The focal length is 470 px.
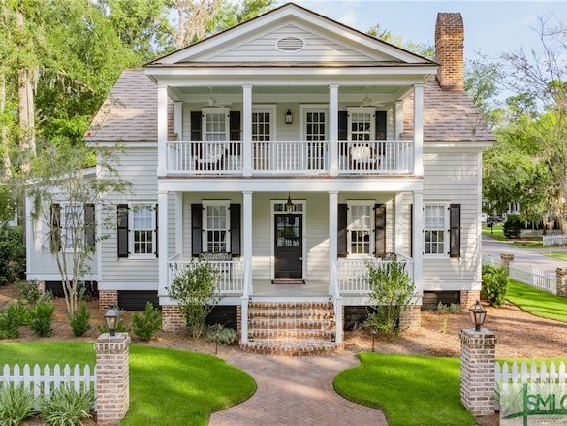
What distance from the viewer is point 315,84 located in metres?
12.2

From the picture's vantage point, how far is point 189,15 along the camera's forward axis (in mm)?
29722

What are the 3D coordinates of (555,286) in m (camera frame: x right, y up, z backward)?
(9.98, -2.70, -16.92)

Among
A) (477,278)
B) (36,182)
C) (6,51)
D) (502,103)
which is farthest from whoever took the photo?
(502,103)

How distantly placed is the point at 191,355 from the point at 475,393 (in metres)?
5.64

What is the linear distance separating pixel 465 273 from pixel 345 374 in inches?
280

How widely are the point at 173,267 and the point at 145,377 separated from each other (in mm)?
3899

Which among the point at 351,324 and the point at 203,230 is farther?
the point at 203,230

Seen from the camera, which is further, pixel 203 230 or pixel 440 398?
pixel 203 230

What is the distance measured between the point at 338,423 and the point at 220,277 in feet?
18.8

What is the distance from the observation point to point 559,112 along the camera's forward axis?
12.1 m

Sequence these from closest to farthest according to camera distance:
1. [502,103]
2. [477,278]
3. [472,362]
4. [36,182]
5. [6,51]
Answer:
[472,362] → [36,182] → [477,278] → [6,51] → [502,103]

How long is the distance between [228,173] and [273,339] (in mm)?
4519

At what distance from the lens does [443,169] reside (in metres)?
14.2

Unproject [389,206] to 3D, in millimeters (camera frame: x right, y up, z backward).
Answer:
(3258, 209, -14318)

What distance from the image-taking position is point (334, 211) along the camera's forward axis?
12.2 meters

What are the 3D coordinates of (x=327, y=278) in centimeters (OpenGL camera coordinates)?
(136, -202, -1446)

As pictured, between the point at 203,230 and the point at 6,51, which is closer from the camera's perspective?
the point at 203,230

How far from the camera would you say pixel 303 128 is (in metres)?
14.3

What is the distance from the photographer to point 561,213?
43.4ft

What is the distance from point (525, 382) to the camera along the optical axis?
640 centimetres

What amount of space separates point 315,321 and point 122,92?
408 inches

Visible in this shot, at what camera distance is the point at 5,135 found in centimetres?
2047
